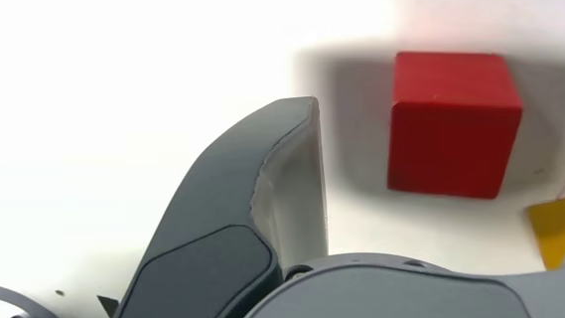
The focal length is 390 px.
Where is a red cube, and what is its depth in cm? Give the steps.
Location: (454, 137)
Opposite edges: (391, 120), (518, 128)
Apparent size = √((518 − 391)² + (128 − 120)²) = 127 px
True size ≈ 3.8 cm
Depth = focal length × true size ÷ apparent size = 390 × 3.8 ÷ 127 = 11.7 cm
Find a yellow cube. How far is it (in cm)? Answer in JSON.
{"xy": [561, 230], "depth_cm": 19.1}
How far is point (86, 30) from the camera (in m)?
0.180
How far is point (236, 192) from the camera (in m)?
0.082
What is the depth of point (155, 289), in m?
0.065
